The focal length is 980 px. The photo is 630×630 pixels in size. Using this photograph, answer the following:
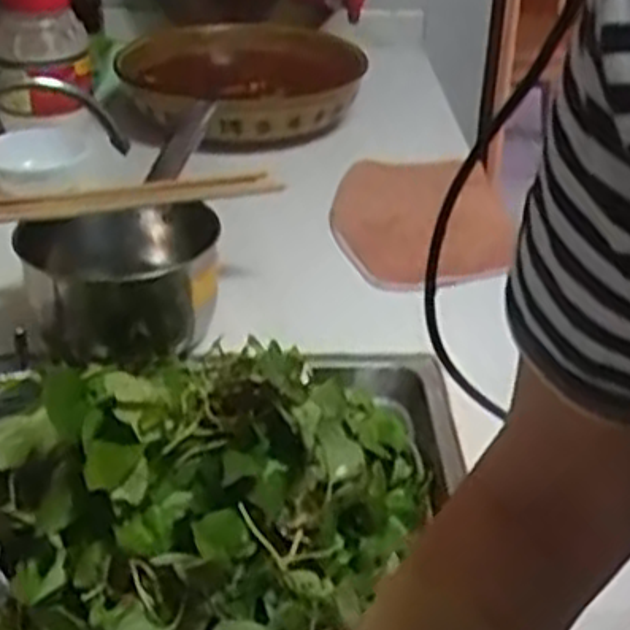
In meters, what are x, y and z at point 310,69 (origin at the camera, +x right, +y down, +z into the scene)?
(-0.006, -0.312, 1.230)

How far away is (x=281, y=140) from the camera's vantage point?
1.179 meters

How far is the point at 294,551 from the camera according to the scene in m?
0.604

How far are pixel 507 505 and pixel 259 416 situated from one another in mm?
244

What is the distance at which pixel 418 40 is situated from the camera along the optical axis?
57.75 inches

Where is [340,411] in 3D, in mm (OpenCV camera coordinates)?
(18, 68, 701)

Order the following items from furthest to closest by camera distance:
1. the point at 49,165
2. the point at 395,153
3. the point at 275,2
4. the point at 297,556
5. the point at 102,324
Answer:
the point at 395,153, the point at 275,2, the point at 49,165, the point at 102,324, the point at 297,556

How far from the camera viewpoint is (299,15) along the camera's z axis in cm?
137.8

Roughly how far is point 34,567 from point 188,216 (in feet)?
1.112

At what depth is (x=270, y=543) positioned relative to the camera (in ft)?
2.010

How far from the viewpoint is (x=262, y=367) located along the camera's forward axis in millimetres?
636

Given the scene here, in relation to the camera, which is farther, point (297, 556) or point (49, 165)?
point (49, 165)

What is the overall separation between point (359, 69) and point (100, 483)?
0.775 meters

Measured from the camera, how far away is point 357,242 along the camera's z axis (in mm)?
977

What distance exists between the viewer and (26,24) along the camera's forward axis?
106.0 cm

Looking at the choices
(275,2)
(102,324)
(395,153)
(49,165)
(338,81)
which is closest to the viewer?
(102,324)

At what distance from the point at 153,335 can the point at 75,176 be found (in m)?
0.337

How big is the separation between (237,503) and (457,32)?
1.097 m

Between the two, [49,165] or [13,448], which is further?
[49,165]

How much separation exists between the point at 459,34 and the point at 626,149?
4.284ft

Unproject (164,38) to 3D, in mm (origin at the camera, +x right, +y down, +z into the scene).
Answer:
(-199, -365, 1281)

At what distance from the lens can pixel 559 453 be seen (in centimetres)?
41.9
